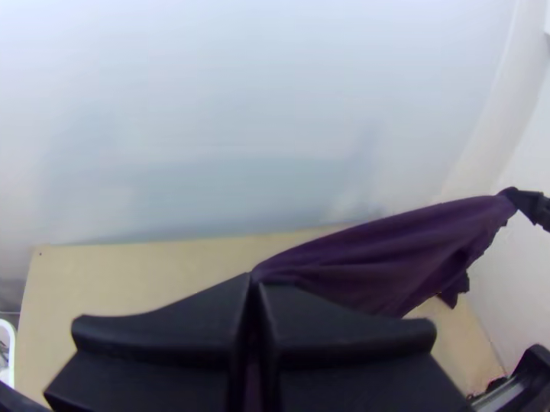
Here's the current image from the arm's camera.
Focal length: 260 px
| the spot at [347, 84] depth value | 49.6 centimeters |
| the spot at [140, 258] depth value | 53.5 centimeters |
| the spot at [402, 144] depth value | 68.0 centimeters |
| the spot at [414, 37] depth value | 45.3 centimeters |
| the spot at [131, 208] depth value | 51.2 centimeters |
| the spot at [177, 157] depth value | 47.9 centimeters |
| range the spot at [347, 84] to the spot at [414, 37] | 22.2 centimeters |
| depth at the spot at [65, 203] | 43.0 centimeters |
